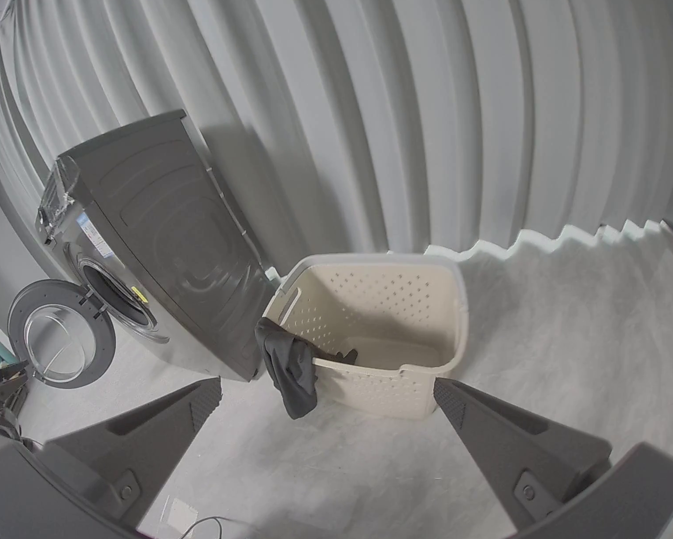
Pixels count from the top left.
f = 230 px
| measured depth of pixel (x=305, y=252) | 1.018 metres |
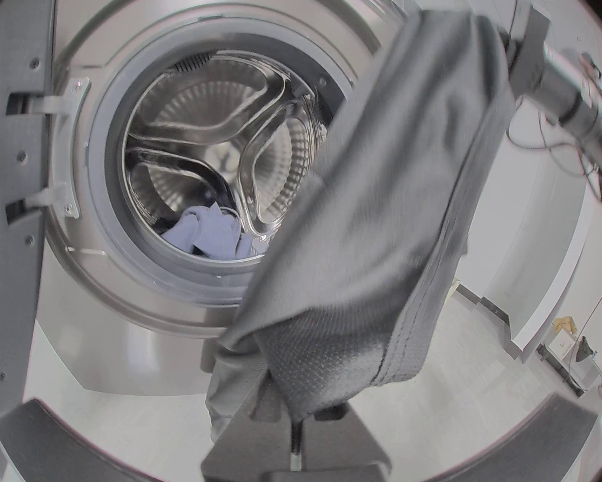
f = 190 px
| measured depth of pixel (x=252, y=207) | 0.491 metres |
